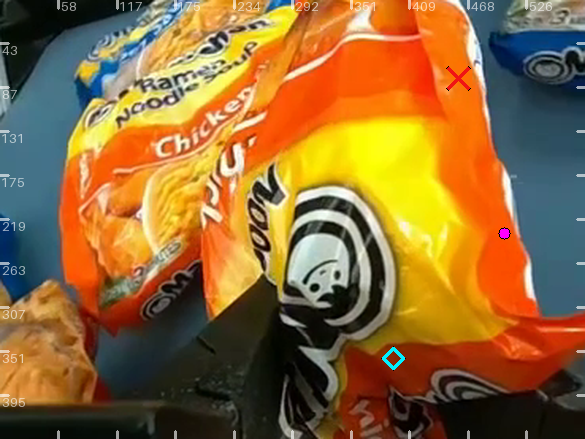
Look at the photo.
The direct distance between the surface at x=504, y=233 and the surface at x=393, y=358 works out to 2.4 cm.
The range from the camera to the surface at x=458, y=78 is 7.7 cm.
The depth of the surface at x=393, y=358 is 7.6 cm.
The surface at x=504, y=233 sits 6.8 cm from the camera.
